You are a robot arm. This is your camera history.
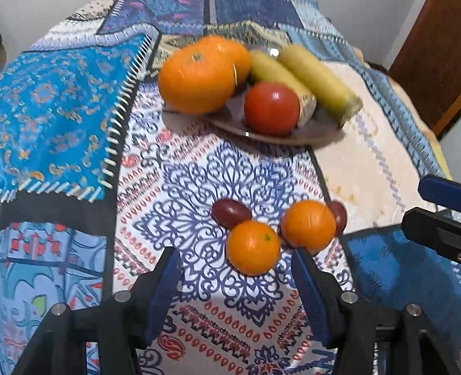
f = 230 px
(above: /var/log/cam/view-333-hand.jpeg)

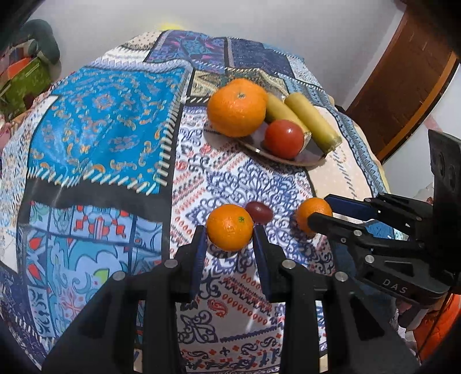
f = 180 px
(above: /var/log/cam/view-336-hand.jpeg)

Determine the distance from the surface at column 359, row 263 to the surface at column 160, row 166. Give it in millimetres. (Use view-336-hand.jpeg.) 191 mm
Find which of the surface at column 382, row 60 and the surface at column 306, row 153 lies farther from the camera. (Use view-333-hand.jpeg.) The surface at column 382, row 60
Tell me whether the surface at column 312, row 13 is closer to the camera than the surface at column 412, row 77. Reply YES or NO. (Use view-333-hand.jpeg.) YES
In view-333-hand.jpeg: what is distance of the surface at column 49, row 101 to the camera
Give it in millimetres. 185 mm
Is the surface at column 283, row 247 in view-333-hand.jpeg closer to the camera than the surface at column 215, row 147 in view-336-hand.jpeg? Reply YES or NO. YES
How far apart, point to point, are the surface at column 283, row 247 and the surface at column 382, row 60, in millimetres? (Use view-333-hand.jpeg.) 2405 mm
